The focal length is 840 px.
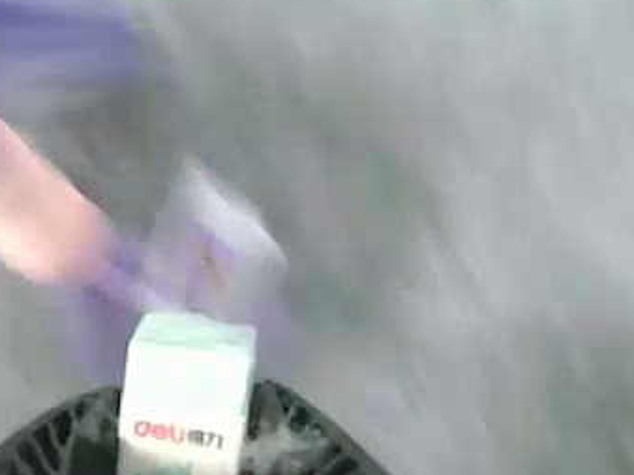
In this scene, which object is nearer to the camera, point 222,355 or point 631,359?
point 222,355

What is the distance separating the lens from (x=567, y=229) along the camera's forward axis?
25.9cm

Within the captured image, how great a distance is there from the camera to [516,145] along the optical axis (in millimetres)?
272

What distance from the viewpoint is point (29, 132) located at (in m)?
0.307

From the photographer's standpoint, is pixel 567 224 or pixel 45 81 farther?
pixel 45 81

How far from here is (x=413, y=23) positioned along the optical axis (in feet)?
0.964

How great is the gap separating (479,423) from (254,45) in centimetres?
15.1

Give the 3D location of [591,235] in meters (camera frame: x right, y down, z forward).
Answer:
(0.080, 0.000, 0.257)

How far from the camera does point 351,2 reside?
0.301 meters

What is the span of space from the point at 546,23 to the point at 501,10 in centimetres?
1.5

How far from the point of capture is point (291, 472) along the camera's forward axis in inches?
4.42

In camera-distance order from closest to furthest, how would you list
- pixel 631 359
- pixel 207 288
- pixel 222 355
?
pixel 222 355 → pixel 631 359 → pixel 207 288

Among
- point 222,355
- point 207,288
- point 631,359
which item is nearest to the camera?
point 222,355

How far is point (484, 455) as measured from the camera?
0.784 feet

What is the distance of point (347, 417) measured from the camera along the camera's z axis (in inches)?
9.80

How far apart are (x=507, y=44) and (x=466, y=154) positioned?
0.041 meters

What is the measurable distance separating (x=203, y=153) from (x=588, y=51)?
12.7 centimetres

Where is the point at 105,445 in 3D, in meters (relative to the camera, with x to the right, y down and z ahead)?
(-0.030, 0.029, 0.116)

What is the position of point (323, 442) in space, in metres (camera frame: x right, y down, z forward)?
(0.001, 0.028, 0.117)

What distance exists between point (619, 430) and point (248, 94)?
15.8 cm

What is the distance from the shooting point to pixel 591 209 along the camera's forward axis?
0.260 metres

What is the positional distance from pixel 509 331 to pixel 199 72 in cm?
14.0
